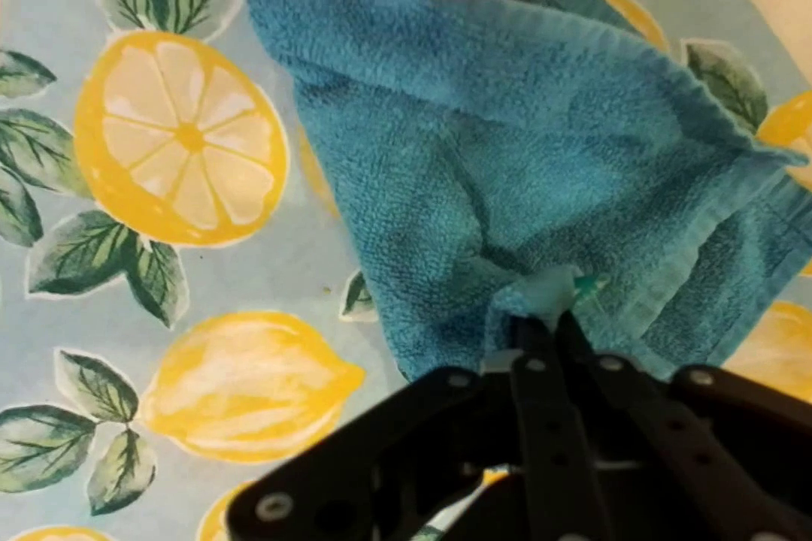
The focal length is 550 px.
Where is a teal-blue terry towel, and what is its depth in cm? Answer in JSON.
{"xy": [562, 188], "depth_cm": 20.9}
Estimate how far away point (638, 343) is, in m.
0.224
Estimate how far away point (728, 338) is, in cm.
23.4
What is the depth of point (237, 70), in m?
0.204
